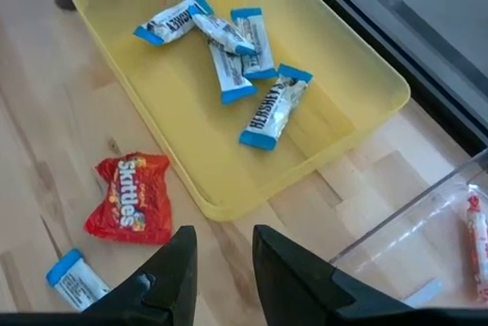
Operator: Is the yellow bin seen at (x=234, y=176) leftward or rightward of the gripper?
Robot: right
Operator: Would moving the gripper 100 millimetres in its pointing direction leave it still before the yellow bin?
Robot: yes
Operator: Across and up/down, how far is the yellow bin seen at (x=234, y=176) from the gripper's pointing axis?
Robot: right: 19 millimetres / down: 43 millimetres
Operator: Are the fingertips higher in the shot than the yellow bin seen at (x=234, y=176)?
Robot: no
